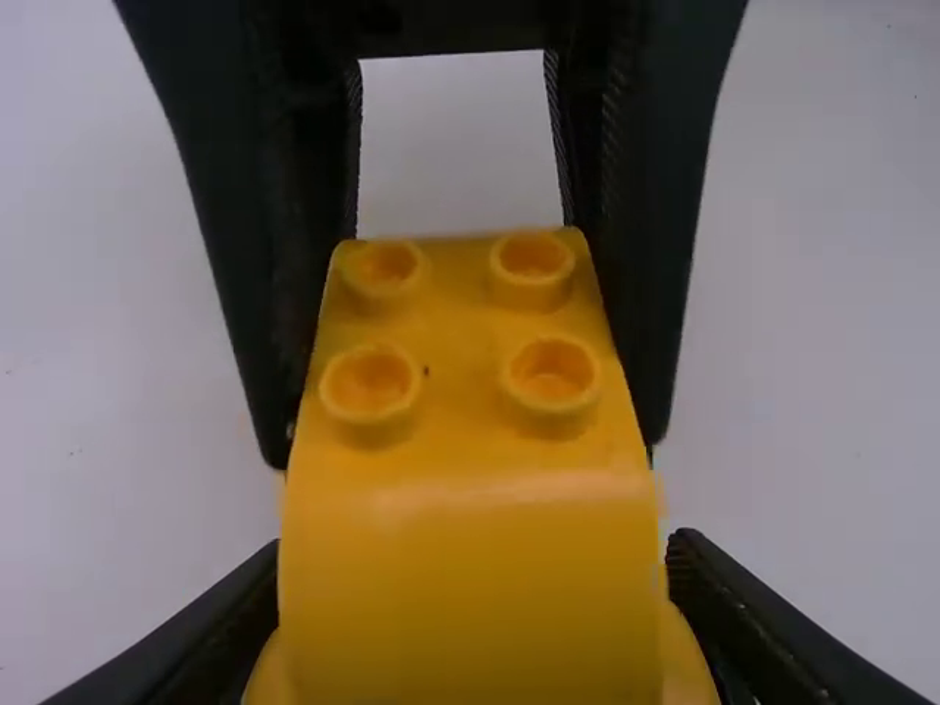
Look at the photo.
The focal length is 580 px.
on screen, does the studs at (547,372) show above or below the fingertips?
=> Above.
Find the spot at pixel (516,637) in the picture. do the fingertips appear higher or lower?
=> Higher.
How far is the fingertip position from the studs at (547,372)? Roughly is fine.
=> Around 0.05 m.
